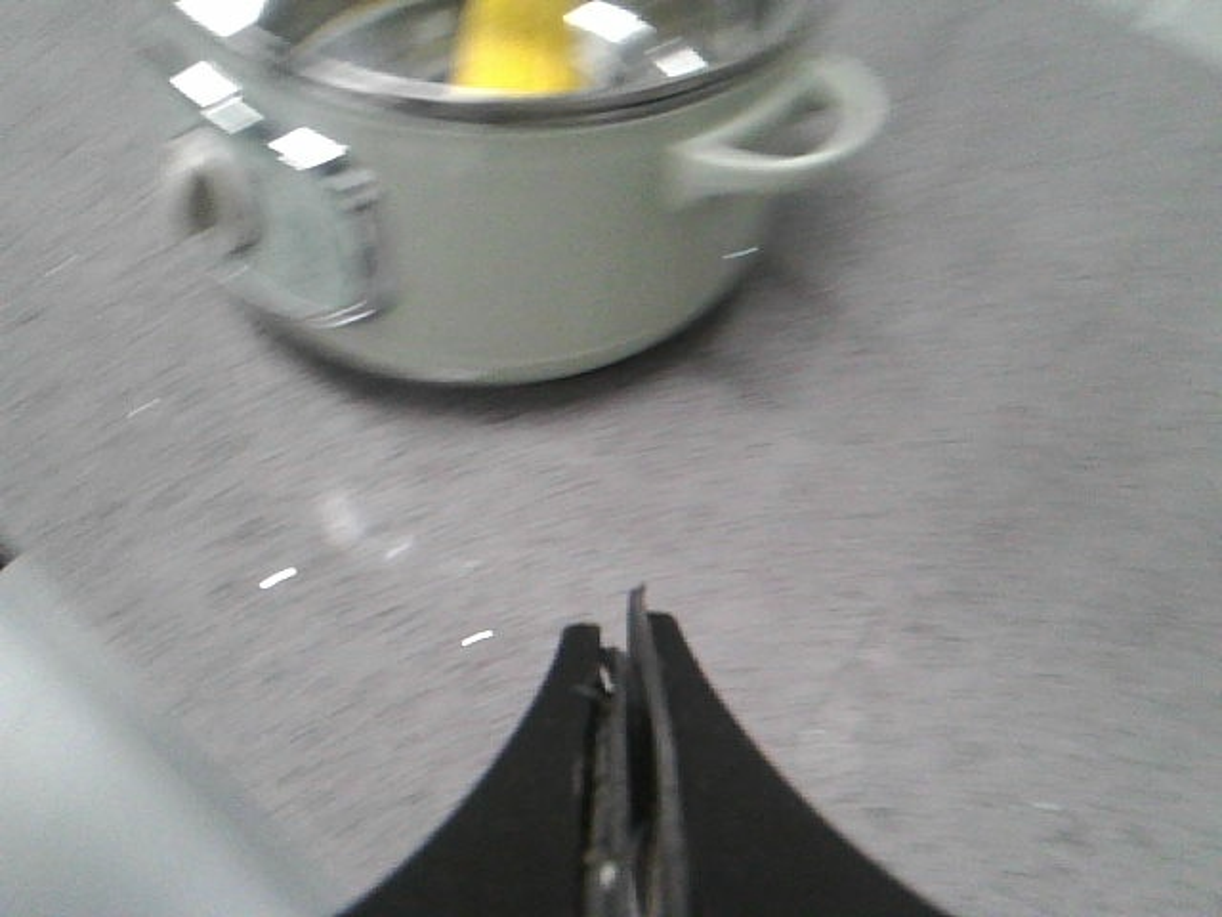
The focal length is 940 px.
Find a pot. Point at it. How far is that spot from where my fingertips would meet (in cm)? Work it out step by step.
Where the fingertips would meet: at (629, 694), depth ~ 11.7 cm
Pot: at (434, 228), depth ~ 29.1 cm
Forward = object depth - fingertip depth = 29.1 - 11.7 = 17.4 cm
Right of the fingertips ~ -5.6 cm
Down from the fingertips ~ -9.6 cm
Straight-line distance = sqrt(forward**2 + right**2 + down**2) = sqrt(17.4**2 + (-5.6)**2 + (-9.6)**2) = 20.6 cm
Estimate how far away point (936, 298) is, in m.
0.44
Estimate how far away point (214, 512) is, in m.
0.34
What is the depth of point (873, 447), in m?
0.38
